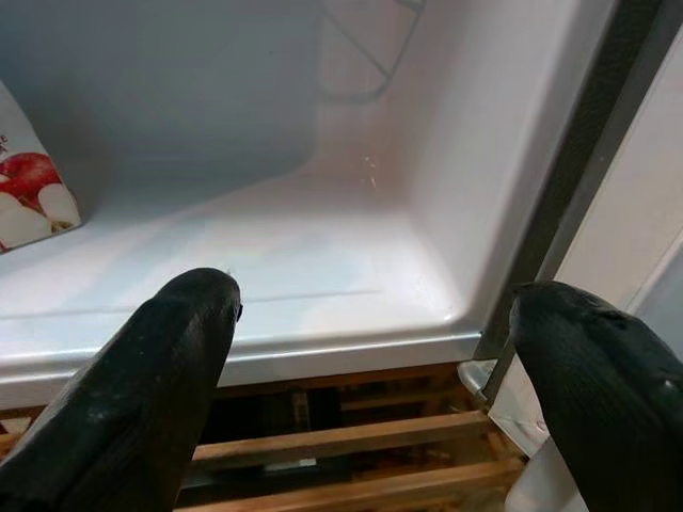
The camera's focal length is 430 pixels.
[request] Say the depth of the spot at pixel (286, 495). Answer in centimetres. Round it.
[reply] 21 cm
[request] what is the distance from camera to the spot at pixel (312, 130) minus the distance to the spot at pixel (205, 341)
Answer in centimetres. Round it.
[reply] 28 cm
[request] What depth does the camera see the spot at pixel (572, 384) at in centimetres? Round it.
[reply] 8 cm
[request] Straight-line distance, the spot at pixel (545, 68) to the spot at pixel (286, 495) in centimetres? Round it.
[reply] 22 cm
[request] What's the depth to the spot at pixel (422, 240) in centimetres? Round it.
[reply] 28 cm
